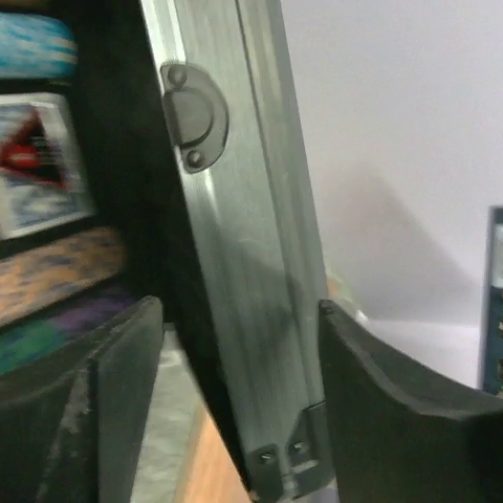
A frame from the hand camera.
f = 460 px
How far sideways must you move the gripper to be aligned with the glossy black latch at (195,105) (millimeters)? 16 millimeters left to line up with the glossy black latch at (195,105).
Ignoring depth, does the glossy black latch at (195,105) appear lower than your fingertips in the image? No.
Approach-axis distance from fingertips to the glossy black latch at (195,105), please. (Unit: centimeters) About 6.2 centimeters, forward only.
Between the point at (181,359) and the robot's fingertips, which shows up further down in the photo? The point at (181,359) is further down in the photo.
